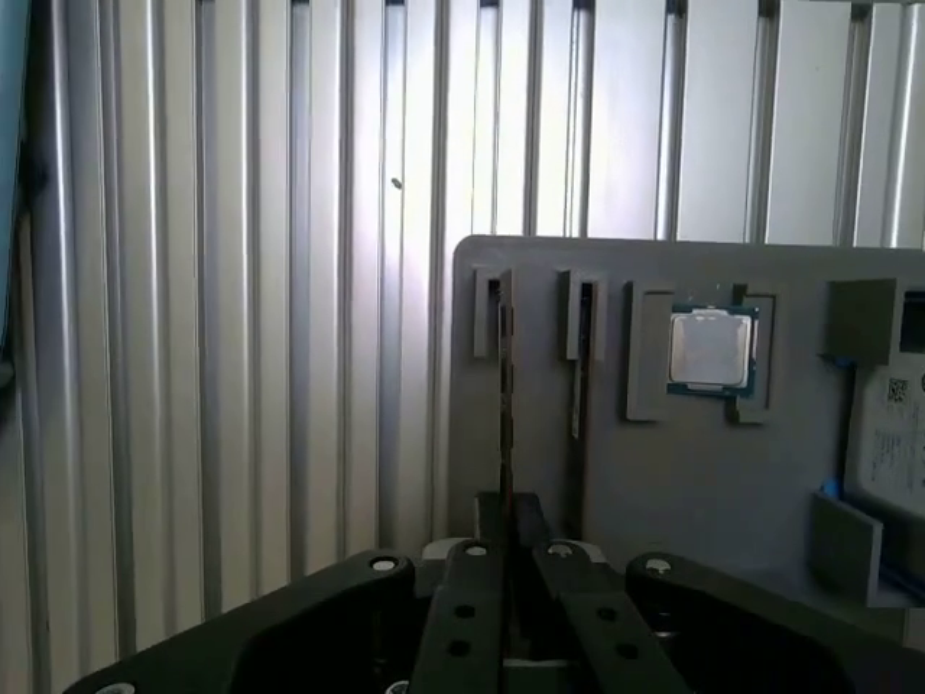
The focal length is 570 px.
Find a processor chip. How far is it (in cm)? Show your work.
Pixel: (711, 357)
Edge pixels: (710, 394), (715, 307)
Size in pixels = √((715 - 710)² + (394 - 307)²) = 87 px
True size ≈ 3.6 cm
Distance = focal length · true size / size in pixels = 570 · 3.6 / 87 = 23.6 cm
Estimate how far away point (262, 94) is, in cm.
24.1
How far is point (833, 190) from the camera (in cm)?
24.6
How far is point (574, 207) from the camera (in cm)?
24.6
